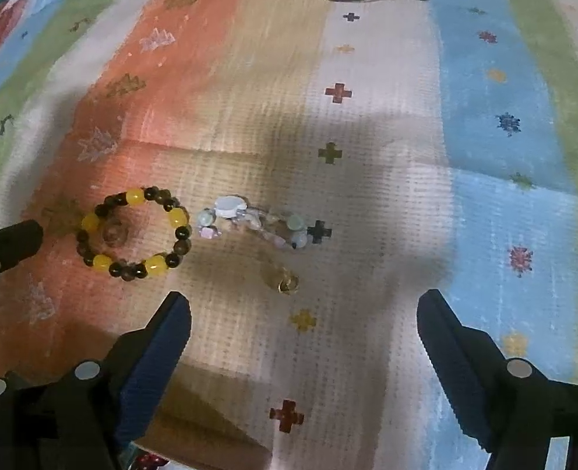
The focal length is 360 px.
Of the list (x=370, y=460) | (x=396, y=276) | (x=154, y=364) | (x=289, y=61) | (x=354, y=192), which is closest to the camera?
(x=154, y=364)

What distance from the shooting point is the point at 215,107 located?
26.3cm

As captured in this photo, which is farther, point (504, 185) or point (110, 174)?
point (110, 174)

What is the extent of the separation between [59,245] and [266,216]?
0.16m

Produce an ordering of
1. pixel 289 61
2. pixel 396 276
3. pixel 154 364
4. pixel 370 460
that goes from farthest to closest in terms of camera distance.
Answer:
pixel 289 61 > pixel 396 276 > pixel 370 460 > pixel 154 364

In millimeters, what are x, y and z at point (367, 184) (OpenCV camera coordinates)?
(51, -33, 229)

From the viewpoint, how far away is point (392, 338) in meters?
0.19

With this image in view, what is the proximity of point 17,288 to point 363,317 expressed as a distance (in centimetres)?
24.5

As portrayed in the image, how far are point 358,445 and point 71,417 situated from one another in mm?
158

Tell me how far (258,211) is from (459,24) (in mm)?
280

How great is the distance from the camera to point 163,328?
3.81 inches

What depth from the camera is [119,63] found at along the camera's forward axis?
29.1 centimetres

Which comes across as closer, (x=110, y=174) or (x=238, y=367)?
(x=238, y=367)

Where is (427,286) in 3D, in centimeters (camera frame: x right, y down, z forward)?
(8.2, 3.2, 20.2)

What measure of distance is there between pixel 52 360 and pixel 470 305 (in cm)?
27.4

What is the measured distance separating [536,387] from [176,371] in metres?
0.19

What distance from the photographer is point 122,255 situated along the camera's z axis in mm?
224

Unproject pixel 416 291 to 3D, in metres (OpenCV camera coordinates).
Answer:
(0.075, 0.034, 0.201)

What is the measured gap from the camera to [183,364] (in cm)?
19.8

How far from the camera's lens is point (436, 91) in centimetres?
25.5

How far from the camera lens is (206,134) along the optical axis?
0.834 ft

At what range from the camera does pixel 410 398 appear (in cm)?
17.9

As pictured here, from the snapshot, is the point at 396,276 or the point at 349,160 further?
the point at 349,160
